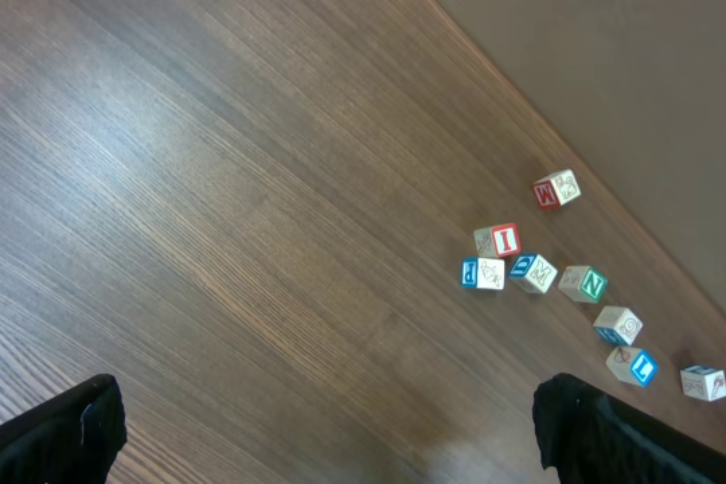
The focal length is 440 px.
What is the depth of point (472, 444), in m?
0.445
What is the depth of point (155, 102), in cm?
38.8
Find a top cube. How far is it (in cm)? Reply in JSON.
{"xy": [555, 188], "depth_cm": 45.9}
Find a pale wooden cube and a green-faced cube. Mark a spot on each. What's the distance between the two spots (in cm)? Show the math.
Pale wooden cube: pixel (705, 383), depth ≈ 49.7 cm
Green-faced cube: pixel (582, 284), depth ≈ 46.0 cm
Difference in the image plane ≈ 20.1 cm
Depth difference = 49.7 - 46.0 = 3.7 cm
Straight-line distance = √(difference in the image plane² + depth difference²) = √(20.1² + 3.7²) = 20.4 cm
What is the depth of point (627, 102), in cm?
42.7
